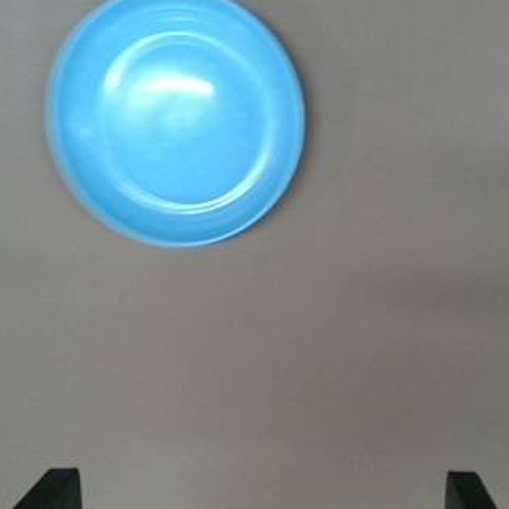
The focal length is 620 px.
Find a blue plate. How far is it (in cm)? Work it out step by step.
Location: (177, 101)
Edges: (47, 115), (303, 115)
Apparent size = 303 − 47 = 256 px
Physical size ≈ 20.1 cm
Distance from the camera = focal length × physical size / apparent size = 620 × 20.1 / 256 = 48.7 cm
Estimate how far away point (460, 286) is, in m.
0.536
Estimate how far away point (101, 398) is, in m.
0.572
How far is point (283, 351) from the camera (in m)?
0.556
